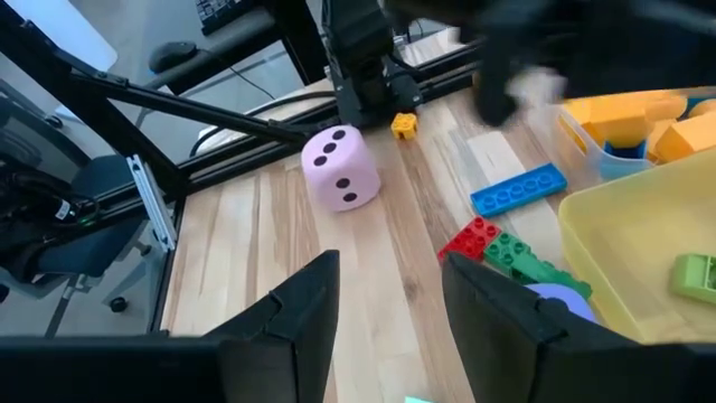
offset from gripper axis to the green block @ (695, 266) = 10 inches to the right, 4 inches down
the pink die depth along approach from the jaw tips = 13 inches
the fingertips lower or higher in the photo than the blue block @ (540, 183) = lower
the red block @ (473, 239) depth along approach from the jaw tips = 10 inches
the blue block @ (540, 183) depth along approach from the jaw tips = 11 inches
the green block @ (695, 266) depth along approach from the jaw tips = 6 inches
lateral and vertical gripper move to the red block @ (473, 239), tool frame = 4 inches to the right, 4 inches down
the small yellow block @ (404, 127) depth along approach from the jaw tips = 17 inches
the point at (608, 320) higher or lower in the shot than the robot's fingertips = lower
